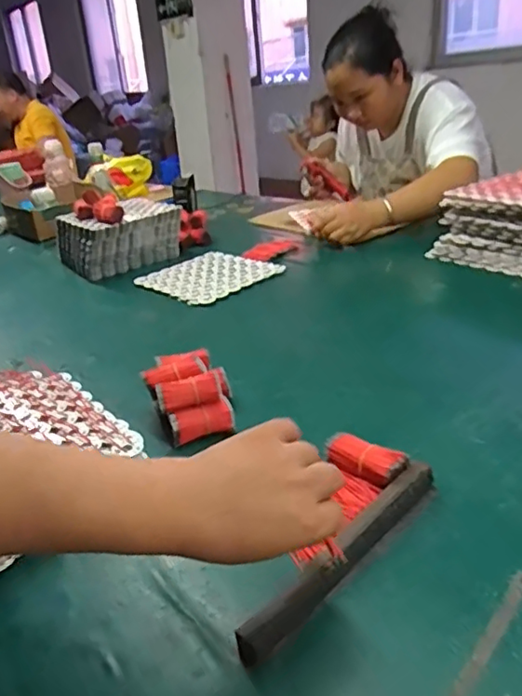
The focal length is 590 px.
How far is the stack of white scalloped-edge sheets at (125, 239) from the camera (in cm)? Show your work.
Opposite edges: (58, 252), (180, 225)
Real size ≈ 27.5 cm
Size in pixels = √((180 − 58)² + (252 − 225)²) = 125 px
Distance from the camera = focal length × real size ÷ size in pixels = 590 × 27.5 ÷ 125 = 129.8 cm
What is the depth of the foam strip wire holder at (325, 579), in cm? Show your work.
Opposite edges: (239, 656), (431, 472)
Real size ≈ 20.5 cm
Size in pixels = √((431 − 239)² + (656 − 472)²) = 266 px
Distance from the camera = focal length × real size ÷ size in pixels = 590 × 20.5 ÷ 266 = 45.5 cm
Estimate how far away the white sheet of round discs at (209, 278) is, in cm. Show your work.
Opposite edges: (133, 283), (285, 266)
Real size ≈ 29.2 cm
Size in pixels = √((285 − 133)² + (283 − 266)²) = 153 px
Distance from the camera = focal length × real size ÷ size in pixels = 590 × 29.2 ÷ 153 = 112.6 cm
